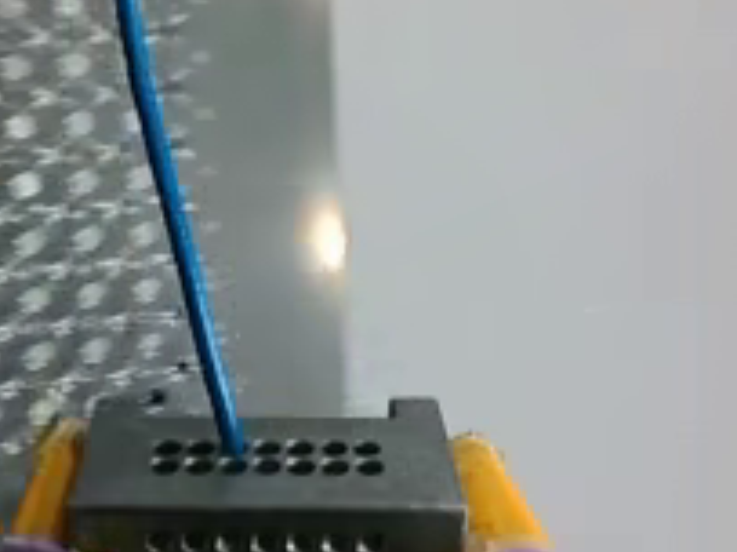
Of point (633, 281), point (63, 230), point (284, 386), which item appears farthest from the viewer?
point (633, 281)

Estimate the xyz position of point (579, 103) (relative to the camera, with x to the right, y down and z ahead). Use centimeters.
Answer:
(8.2, -6.7, 44.1)

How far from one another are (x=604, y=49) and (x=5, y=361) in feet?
0.845

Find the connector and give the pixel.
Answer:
(266, 481)

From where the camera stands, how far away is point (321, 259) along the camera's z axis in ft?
1.319

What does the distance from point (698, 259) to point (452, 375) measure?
115 millimetres

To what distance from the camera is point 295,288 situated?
15.74 inches

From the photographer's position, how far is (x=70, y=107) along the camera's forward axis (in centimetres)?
37.0

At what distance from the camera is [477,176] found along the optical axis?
16.99 inches

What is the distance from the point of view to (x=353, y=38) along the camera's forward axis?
0.407 m

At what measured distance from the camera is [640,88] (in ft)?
1.471

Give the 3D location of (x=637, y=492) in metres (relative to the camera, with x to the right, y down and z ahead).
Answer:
(0.113, 0.092, 0.477)

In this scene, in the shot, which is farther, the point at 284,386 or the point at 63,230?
the point at 284,386

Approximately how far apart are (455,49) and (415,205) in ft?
0.198

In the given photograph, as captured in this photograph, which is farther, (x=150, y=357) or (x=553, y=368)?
(x=553, y=368)

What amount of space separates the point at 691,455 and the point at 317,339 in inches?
7.16

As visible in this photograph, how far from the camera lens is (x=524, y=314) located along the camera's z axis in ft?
1.467

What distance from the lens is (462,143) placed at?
16.85 inches
